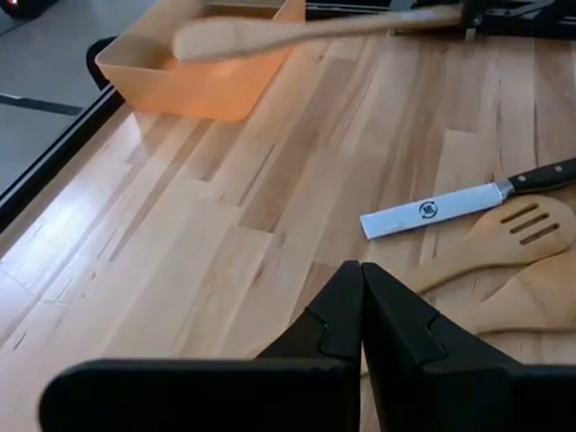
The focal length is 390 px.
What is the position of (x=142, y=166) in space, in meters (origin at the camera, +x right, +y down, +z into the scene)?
(-0.161, -0.056, 0.451)

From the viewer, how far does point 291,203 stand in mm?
381

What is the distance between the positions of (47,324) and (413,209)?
0.33 meters

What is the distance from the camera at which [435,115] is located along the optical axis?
42.3 centimetres

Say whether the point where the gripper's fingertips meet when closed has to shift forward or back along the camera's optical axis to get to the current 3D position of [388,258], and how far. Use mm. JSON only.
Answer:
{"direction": "forward", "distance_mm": 218}

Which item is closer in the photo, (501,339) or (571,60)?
(501,339)

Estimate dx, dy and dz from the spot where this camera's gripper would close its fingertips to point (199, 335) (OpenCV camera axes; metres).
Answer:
(-0.089, 0.074, 0.206)

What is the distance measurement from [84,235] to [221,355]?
19.9 centimetres

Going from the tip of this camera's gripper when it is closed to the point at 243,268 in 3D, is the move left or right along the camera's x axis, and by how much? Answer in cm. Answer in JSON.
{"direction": "left", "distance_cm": 5.9}

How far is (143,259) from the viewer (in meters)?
0.37

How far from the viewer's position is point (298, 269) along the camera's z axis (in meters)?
0.34

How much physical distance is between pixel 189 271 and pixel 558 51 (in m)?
0.51

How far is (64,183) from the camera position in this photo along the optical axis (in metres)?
0.45

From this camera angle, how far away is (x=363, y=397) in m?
0.26

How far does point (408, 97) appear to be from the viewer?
450 mm

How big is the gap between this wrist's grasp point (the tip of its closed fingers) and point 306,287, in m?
0.22

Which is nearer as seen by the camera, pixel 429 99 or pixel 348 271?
pixel 348 271

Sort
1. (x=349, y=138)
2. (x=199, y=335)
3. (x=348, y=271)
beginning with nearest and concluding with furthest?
(x=348, y=271) → (x=199, y=335) → (x=349, y=138)

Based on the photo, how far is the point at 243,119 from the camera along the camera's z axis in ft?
1.55

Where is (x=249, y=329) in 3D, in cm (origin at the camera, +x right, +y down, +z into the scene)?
(-3.0, 9.0, 31.0)

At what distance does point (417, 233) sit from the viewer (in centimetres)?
33.5

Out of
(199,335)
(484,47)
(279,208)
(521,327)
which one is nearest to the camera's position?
(521,327)

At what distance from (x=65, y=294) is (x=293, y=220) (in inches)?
8.36

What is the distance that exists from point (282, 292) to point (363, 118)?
22.9 centimetres

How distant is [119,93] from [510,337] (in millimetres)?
530

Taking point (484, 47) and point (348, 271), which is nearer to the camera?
point (348, 271)

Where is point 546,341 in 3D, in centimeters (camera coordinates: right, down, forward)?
(18.6, 9.0, 26.1)
